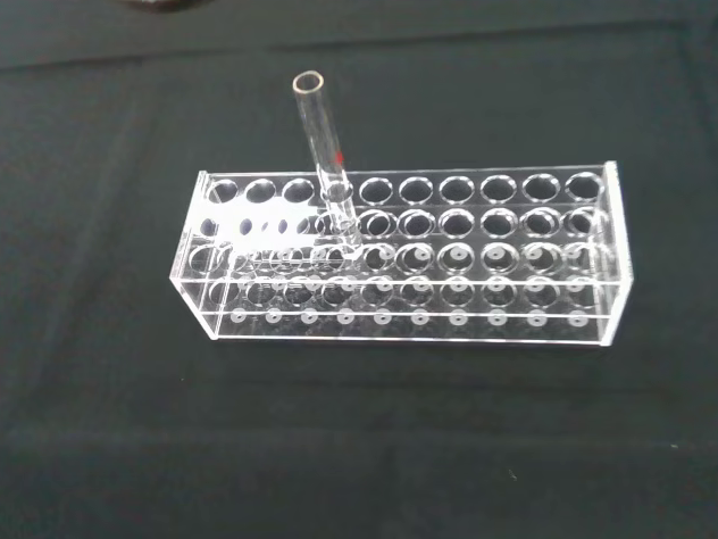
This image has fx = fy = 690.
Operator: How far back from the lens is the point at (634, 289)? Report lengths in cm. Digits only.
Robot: 43.5
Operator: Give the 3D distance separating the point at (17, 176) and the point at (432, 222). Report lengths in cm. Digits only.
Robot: 35.5
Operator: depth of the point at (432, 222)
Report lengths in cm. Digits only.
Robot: 41.0
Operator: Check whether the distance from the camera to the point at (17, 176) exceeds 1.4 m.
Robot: no
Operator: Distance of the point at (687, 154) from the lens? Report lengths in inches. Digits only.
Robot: 19.3
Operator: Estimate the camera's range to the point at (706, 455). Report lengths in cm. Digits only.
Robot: 37.4
